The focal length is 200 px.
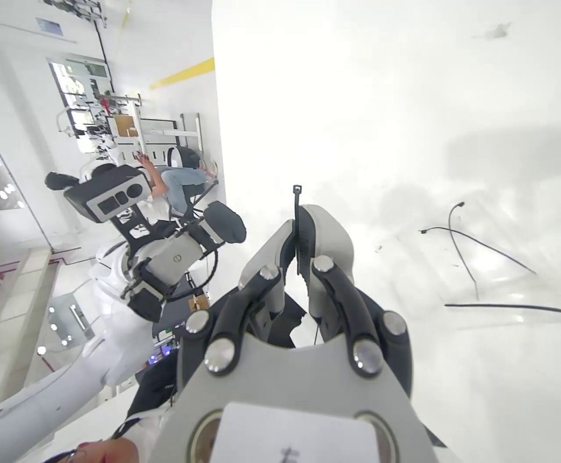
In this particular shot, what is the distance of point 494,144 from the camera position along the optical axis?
0.502ft

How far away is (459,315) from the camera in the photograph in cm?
19.4

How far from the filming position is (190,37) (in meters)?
2.16

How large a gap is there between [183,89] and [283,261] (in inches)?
136.75

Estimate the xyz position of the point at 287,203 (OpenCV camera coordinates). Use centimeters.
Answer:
(-1.8, -2.5, 36.6)

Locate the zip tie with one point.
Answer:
(296, 193)

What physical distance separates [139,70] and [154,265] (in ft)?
17.94

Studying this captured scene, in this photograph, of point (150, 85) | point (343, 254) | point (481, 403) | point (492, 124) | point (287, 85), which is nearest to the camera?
point (343, 254)

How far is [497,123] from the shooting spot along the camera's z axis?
150mm

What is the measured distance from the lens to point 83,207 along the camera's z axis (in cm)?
20.0

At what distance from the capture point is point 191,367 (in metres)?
0.06

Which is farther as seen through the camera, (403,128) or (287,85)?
(287,85)

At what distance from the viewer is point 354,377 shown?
56mm

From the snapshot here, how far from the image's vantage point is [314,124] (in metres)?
0.28

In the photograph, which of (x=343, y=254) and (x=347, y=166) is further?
(x=347, y=166)

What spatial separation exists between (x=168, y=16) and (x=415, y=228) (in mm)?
3848

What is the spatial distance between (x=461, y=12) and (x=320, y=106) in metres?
0.15

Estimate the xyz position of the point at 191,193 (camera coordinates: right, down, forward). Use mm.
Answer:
(-1328, -290, 2443)
